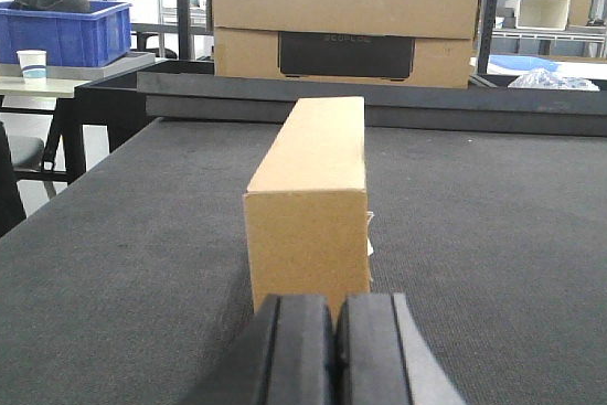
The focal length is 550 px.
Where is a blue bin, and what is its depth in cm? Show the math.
Position in the image: (60, 32)
Opposite edges: (58, 12), (59, 66)
Size in the image = √((59 − 58)² + (66 − 12)²) = 54 px
Real size ≈ 15.2 cm
Depth = focal length × real size ÷ size in the image = 550 × 15.2 ÷ 54 = 154.8 cm
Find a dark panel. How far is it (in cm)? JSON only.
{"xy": [347, 56], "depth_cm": 99.3}
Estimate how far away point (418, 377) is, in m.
0.09
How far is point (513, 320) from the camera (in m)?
0.42
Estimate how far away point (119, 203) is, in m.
0.61
